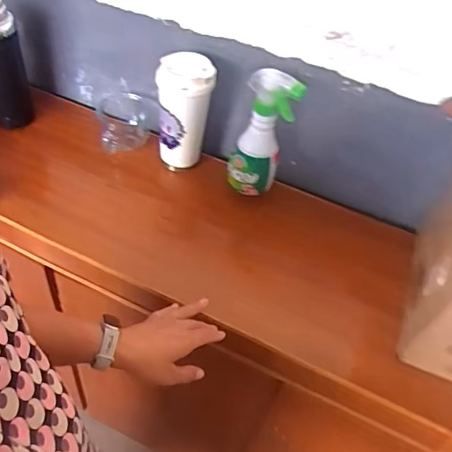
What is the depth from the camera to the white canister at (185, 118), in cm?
79.9
